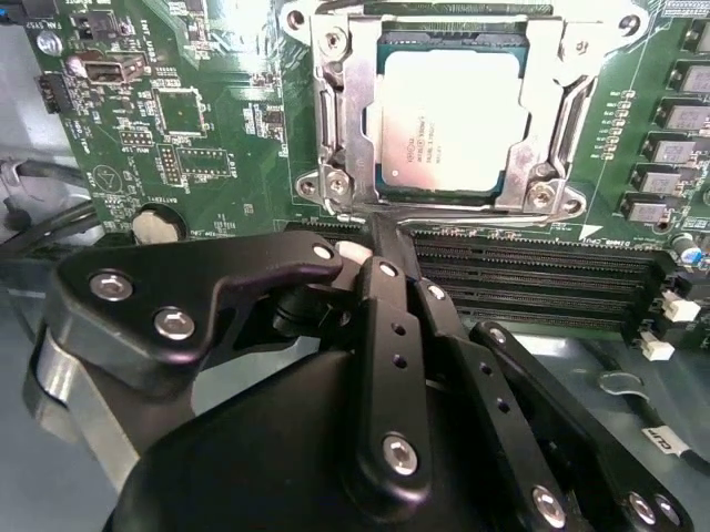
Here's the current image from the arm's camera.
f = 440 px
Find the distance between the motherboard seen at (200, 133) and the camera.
0.16 m
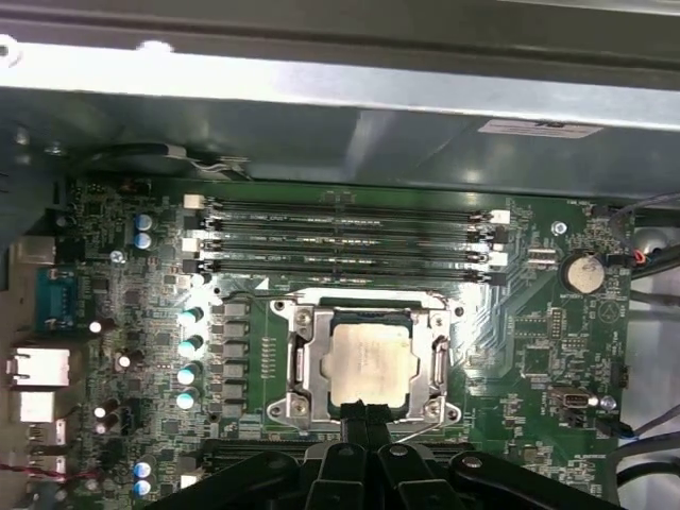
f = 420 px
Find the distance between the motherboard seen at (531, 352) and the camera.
0.23 m
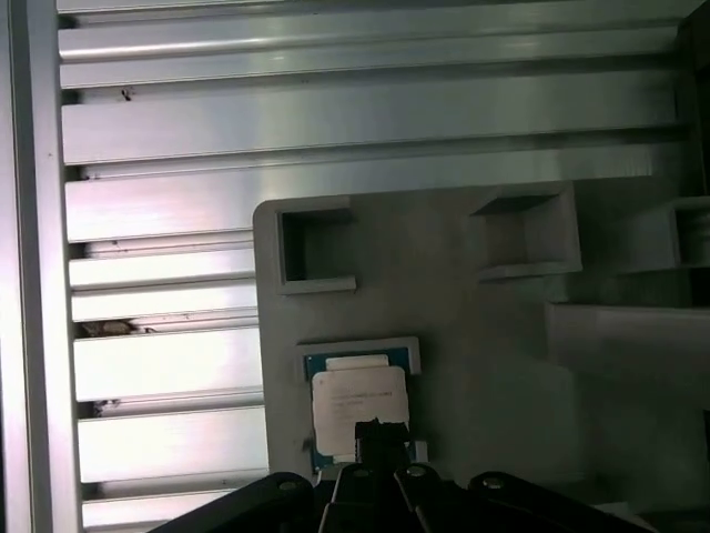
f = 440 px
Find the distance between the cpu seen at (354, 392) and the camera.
0.20 m
